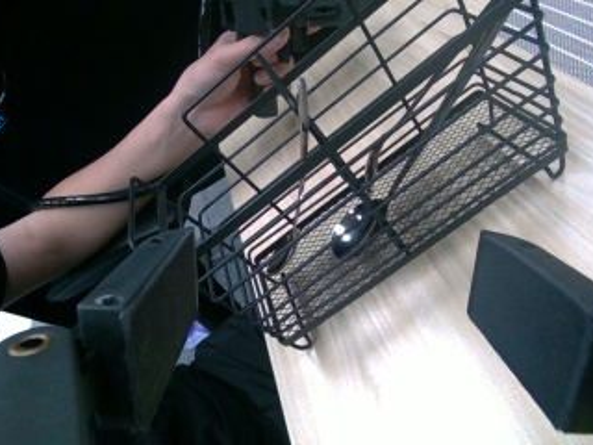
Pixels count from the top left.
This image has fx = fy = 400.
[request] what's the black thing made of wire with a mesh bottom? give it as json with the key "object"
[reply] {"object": "basket"}
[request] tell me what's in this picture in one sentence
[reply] a black wire basket with some metal utensils in it sits on a light wood table, with a person's arm behind it and dark gripper fingers at the edges.
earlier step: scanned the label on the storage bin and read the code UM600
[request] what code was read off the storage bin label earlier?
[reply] the code read off the label was UM600.
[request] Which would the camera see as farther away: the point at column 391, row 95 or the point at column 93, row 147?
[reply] The point at column 93, row 147.
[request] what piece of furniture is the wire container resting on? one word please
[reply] table
